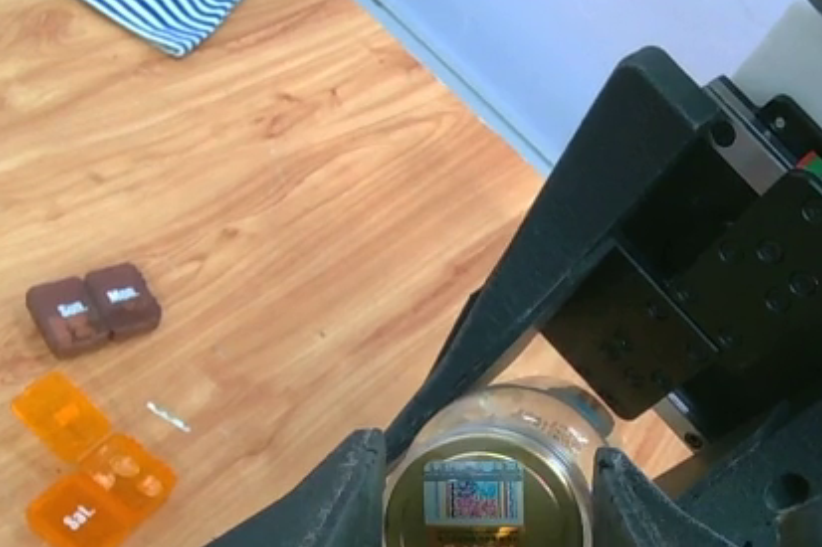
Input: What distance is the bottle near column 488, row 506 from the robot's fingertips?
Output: 14 millimeters.
